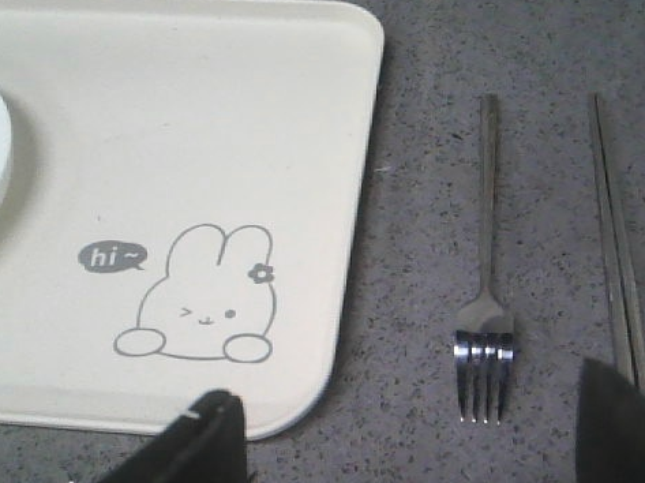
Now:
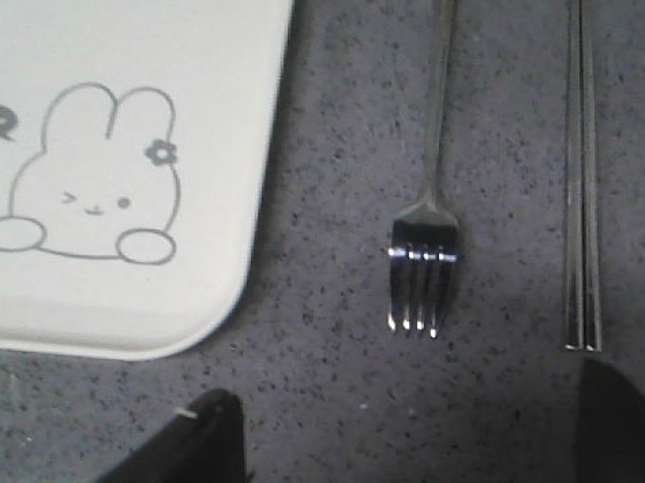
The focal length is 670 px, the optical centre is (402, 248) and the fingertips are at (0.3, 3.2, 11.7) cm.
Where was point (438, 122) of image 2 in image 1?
[488, 238]
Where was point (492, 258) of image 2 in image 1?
[547, 350]
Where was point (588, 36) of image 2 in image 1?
[612, 168]
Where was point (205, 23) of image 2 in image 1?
[296, 176]
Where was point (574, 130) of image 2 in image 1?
[608, 241]
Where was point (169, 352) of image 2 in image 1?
[262, 435]
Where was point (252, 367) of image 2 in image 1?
[337, 451]
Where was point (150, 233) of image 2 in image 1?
[251, 338]
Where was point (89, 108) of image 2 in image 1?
[204, 242]
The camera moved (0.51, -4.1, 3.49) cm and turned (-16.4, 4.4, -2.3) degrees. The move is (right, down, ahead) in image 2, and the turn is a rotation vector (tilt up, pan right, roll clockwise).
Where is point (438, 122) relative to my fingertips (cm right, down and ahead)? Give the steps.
Match in image 1: (488, 238)
Lens distortion: small
Without the rotation = (488, 238) rotated by (16.4, -4.4, 2.3) degrees = (443, 43)
Disparity in y = 43 - 122 = -79 px
Pixels from centre = 43 - 248 = -205 px
Depth = (focal length · move down - pixels from centre · move ahead) / disparity = (670 · (-4.1) - (-205) · 3.49) / (-79) = (-2747 - (-715.45)) / (-79) = -2031.55 / (-79) = 25.7 cm
Right of the camera = (x - centre x) · depth / focal length = (438 - 402) · 25.7 / 670 = 1.4 cm
Down from the camera = (y - centre y) · depth / focal length = (122 - 248) · 25.7 / 670 = -4.8 cm
Offset = (right, down, depth) - fingertips = (1.4, -4.8, 25.7) - (0.3, 3.2, 11.7) = (1.1, -8.0, 14.0) cm
If I closed now, would that point be between the fingertips? no
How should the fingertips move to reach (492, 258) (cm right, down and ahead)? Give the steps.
Match in image 1: (547, 350)
Lens distortion: small
Without the rotation = (547, 350) rotated by (16.4, -4.4, 2.3) degrees = (493, 161)
Disparity in y = 161 - 258 = -97 px
Pixels from centre = 161 - 248 = -87 px
Depth = (focal length · move down - pixels from centre · move ahead) / disparity = (670 · (-4.1) - (-87) · 3.49) / (-97) = (-2747 - (-303.63)) / (-97) = -2443.37 / (-97) = 25.2 cm
Right of the camera = (x - centre x) · depth / focal length = (492 - 402) · 25.2 / 670 = 3.4 cm
Down from the camera = (y - centre y) · depth / focal length = (258 - 248) · 25.2 / 670 = 0.4 cm
Offset = (right, down, depth) - fingertips = (3.4, 0.4, 25.2) - (0.3, 3.2, 11.7) = (3.1, -2.8, 13.5) cm
If I closed now, would that point be between the fingertips? no
